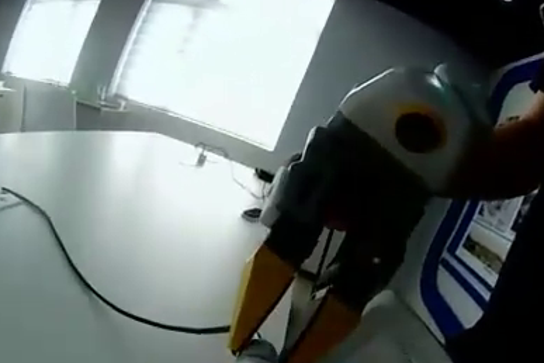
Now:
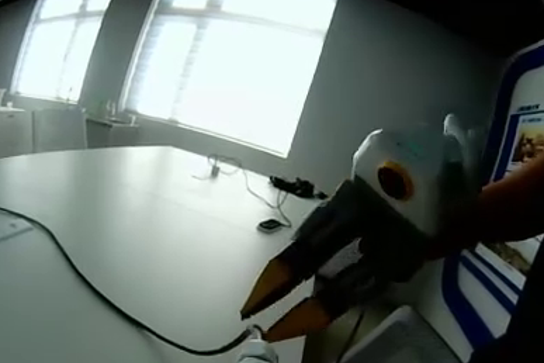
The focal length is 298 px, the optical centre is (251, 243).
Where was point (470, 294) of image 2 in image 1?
[444, 290]
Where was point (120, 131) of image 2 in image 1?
[109, 115]
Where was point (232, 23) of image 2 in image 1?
[228, 14]
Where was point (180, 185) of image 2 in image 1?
[167, 170]
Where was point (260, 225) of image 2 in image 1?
[245, 213]
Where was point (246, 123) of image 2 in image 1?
[235, 114]
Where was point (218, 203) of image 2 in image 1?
[204, 190]
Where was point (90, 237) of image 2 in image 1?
[78, 216]
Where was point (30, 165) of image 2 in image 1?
[19, 143]
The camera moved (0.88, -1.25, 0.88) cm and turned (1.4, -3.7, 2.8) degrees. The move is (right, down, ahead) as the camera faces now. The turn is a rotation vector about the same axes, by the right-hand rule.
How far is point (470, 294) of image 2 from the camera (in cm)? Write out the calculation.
In image 1: (444, 290)
Lens distortion: too large to triangulate
Estimated depth ≈ 146.8 cm
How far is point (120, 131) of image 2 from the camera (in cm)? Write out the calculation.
In image 1: (109, 115)
Lens distortion: too large to triangulate
Estimated depth ≈ 232.5 cm
